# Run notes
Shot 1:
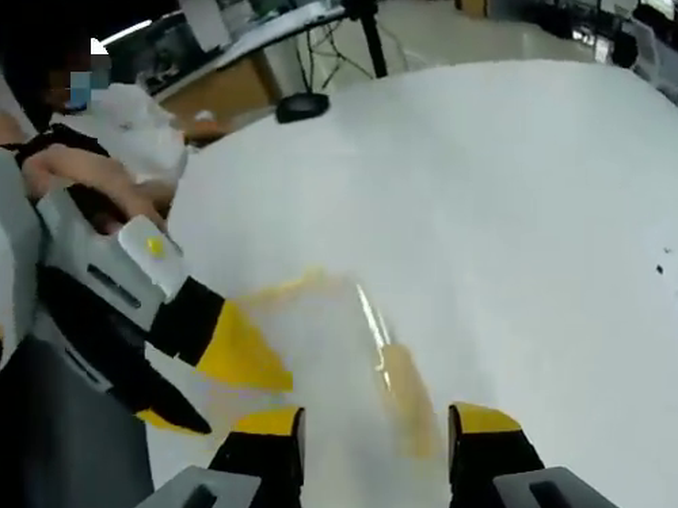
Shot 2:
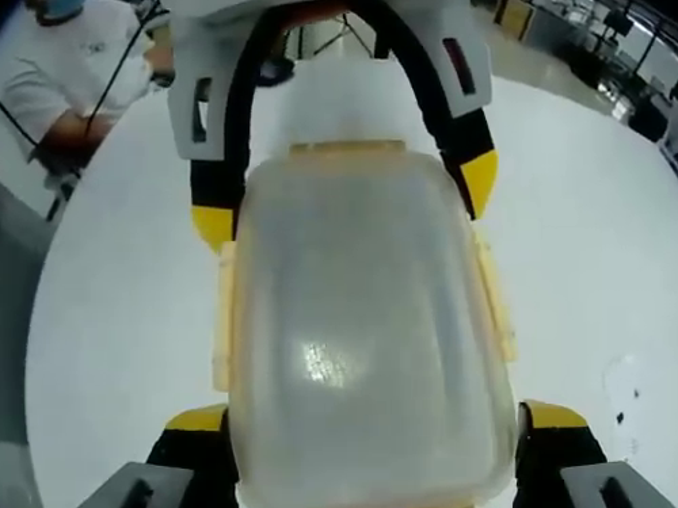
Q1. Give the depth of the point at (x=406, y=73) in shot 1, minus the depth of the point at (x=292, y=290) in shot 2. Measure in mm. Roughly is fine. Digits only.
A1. 334

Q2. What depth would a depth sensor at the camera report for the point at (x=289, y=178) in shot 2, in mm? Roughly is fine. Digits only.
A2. 141

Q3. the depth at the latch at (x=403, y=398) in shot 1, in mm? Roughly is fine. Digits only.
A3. 188

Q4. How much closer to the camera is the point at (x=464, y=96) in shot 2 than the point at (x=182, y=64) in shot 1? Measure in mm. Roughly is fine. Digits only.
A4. 1242

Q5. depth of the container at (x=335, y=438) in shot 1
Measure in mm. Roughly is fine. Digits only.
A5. 186

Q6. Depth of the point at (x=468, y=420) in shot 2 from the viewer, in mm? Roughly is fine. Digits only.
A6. 89

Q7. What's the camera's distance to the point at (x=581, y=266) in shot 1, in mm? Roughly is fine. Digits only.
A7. 192

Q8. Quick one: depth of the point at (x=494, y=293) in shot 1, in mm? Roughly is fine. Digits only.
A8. 208

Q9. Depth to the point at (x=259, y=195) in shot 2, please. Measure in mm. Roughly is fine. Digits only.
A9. 137

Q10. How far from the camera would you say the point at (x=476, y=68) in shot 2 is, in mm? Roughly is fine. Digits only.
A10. 89

